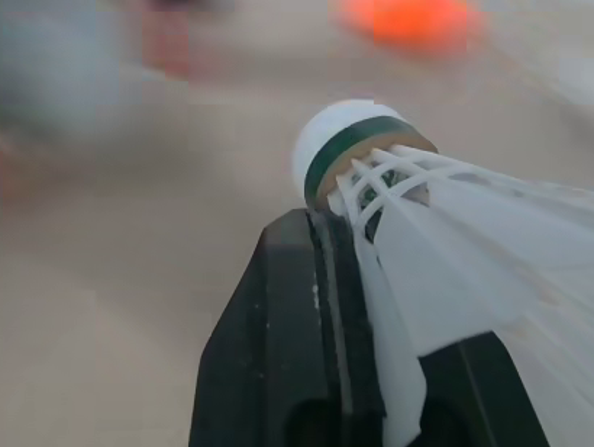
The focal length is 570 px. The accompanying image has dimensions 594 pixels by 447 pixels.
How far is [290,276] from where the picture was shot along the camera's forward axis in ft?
0.22

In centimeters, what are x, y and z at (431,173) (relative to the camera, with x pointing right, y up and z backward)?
(2.1, 0.8, -9.1)

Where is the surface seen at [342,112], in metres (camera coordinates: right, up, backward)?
(0.008, 0.021, -0.106)

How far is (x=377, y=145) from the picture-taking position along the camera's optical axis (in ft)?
0.32

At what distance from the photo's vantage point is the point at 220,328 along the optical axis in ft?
0.22

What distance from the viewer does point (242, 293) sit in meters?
0.07

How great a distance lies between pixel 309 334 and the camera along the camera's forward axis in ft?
0.20

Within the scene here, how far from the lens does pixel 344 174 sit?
0.10 m

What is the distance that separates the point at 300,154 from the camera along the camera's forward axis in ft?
0.34

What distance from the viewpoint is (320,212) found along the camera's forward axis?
0.257 ft

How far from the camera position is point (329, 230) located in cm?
7.4
